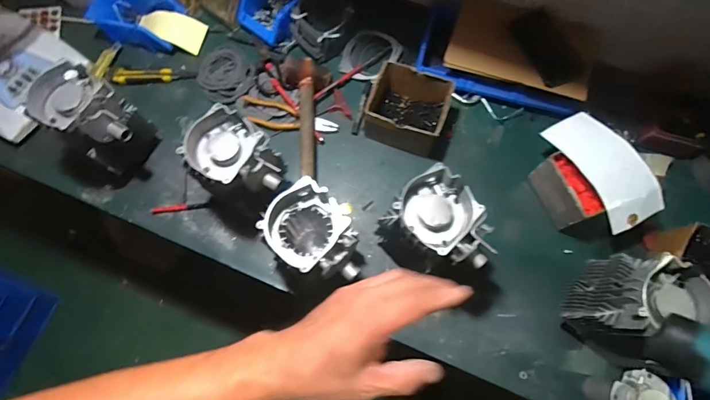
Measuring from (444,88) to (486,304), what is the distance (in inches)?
17.02

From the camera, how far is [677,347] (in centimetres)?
34.4

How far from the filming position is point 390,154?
799mm

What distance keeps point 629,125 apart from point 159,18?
1.105 m

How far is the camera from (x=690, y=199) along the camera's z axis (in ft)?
2.551

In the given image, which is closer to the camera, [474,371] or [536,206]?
[474,371]

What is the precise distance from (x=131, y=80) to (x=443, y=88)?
702 mm

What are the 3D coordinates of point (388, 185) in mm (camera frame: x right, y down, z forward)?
(69, -31, 785)

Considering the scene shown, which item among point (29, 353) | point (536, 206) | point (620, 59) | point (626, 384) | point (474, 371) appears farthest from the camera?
point (29, 353)

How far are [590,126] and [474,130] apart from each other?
0.216m

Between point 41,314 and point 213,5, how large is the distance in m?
1.236

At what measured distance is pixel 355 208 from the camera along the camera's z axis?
771mm

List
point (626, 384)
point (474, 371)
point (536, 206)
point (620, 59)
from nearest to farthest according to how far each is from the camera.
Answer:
point (626, 384) < point (474, 371) < point (536, 206) < point (620, 59)

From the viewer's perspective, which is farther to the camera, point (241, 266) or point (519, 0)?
point (519, 0)

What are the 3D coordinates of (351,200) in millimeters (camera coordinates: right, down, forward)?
(-7, 1, 777)

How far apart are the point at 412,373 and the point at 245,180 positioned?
37.5 cm

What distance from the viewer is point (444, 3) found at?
2.629 ft

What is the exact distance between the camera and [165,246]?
1440mm

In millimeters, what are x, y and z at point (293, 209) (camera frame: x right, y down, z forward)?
(-97, 15, 592)

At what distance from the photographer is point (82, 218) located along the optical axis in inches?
58.11

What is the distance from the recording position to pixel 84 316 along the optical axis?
1.319 m

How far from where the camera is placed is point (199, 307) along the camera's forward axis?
146.1 centimetres

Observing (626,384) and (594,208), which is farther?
(594,208)
